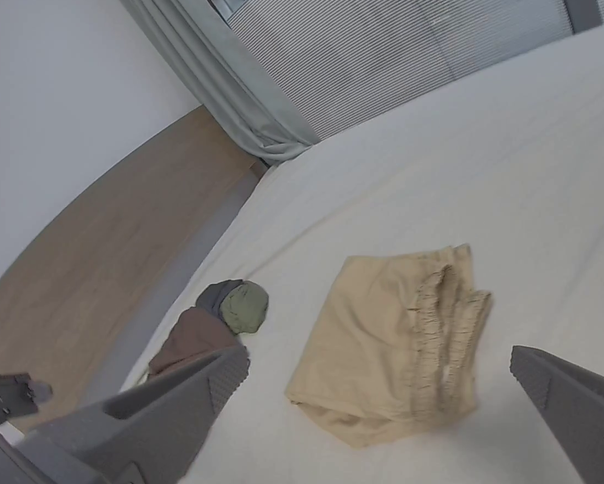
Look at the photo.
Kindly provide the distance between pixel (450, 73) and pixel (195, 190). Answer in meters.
1.193 meters
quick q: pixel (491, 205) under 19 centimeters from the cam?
no
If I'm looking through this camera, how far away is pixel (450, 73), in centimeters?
95.1 centimeters
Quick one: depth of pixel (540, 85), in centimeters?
47.7 centimeters
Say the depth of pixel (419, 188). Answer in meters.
0.531 meters
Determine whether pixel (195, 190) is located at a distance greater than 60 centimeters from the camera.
yes
